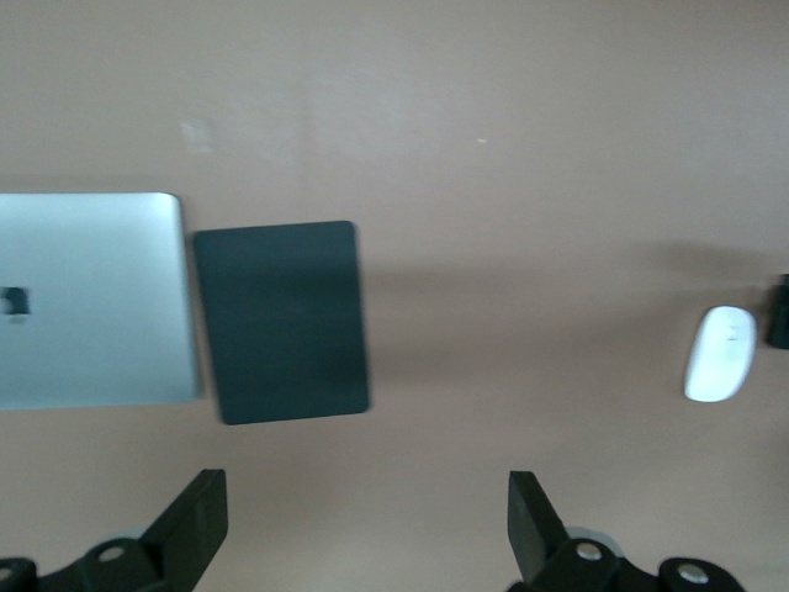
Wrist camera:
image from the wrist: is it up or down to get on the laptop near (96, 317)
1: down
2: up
2: up
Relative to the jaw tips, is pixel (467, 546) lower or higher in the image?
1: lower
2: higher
1: lower
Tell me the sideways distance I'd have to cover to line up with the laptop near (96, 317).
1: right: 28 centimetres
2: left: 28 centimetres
2: left: 28 centimetres
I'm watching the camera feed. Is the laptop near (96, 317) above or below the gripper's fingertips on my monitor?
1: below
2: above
2: above
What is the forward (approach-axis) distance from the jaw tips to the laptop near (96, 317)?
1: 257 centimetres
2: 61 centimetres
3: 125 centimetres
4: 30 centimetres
4: 30 centimetres
